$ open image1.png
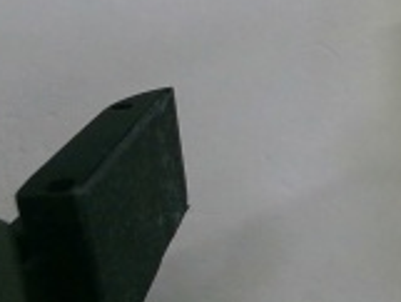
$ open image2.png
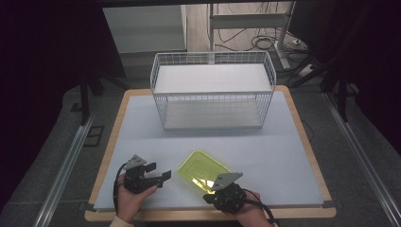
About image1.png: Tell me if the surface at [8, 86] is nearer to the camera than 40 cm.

Yes.

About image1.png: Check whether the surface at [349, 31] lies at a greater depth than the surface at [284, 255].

Yes.

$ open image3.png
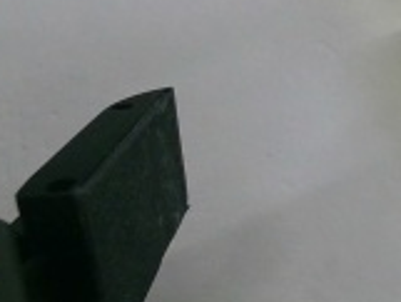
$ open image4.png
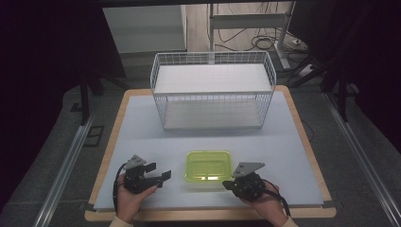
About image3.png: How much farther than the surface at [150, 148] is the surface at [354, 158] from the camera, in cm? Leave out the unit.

6.1

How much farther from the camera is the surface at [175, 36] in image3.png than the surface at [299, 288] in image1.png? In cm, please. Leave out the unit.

3.8

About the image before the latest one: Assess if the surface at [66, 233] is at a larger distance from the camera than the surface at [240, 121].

No.

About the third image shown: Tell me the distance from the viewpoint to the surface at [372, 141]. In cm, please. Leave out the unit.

15.9

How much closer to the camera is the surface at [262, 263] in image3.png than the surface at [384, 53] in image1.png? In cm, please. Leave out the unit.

4.4

